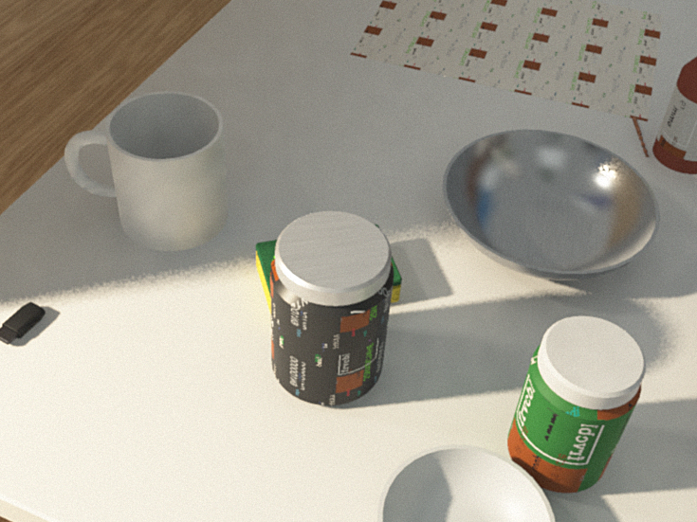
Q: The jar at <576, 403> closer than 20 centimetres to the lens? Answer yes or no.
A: No.
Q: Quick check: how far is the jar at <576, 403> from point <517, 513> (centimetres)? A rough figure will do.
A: The jar at <576, 403> and point <517, 513> are 9 centimetres apart.
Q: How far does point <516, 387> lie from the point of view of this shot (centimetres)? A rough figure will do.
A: Looking through the camera, point <516, 387> is about 63 centimetres away.
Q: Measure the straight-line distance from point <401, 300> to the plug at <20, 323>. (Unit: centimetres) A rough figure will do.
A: Taking depth into account, point <401, 300> and the plug at <20, 323> are 27 centimetres apart.
